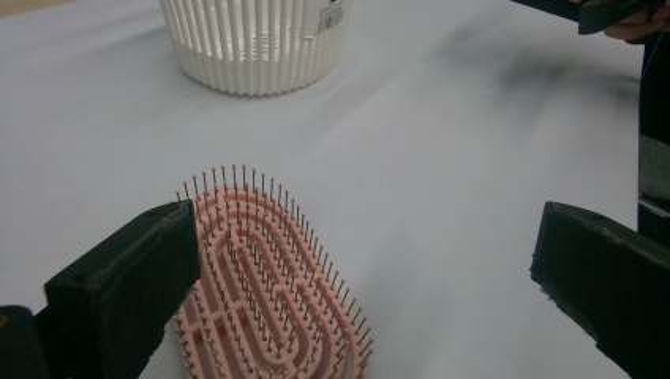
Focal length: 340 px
[request] Say the depth of the brush seen at (269, 291). Report lengths in centimeters.
[reply] Maybe 15.4 centimetres.
[request] Compute the depth of the surface at (427, 277) in camera coordinates. Report lengths in centimeters.
[reply] About 18.6 centimetres.
[request] What distance separates the surface at (291, 153) from the brush seen at (269, 291), in centimeters?
[reply] That's roughly 10.4 centimetres.
[request] Estimate depth: the basket seen at (253, 48). Report lengths in centimeters.
[reply] 23.0 centimetres.
[request] The surface at (397, 116) vs the surface at (206, 231): how much deeper into the scene is the first, in centimeters?
[reply] Something like 10.7 centimetres.
[request] Say the depth of the surface at (291, 153). Report lengths in centimeters.
[reply] Maybe 23.1 centimetres.
[request] I'd like to know the distance between the basket seen at (253, 48) and the surface at (427, 277). Report lengths in centimeters.
[reply] Looks like 18.3 centimetres.
